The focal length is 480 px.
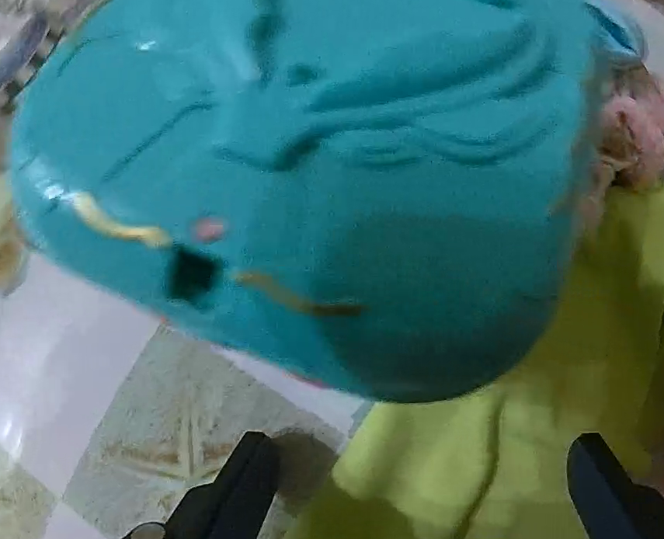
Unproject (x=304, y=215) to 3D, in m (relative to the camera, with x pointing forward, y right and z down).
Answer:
(0.048, -0.003, -0.005)

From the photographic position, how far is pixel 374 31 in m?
0.050

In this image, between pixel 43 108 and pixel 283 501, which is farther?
pixel 283 501

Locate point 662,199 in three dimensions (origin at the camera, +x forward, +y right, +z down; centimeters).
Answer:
(13.5, 11.3, -2.7)

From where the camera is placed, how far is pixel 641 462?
11.5 centimetres

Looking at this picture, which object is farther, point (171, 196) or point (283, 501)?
point (283, 501)

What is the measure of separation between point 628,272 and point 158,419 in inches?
5.87

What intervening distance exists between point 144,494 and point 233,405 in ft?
0.126

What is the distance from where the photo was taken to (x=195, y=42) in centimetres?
5.1

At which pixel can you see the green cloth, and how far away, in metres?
(499, 443), 0.116 metres

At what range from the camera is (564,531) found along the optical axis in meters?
0.108

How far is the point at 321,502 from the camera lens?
0.377ft

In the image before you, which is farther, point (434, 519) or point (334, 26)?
point (434, 519)

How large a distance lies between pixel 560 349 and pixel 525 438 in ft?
0.090

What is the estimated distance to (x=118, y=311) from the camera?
0.131 meters

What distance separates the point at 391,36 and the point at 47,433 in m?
0.139

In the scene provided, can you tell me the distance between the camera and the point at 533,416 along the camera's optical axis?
11.7 centimetres

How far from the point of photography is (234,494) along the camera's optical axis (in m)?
0.090
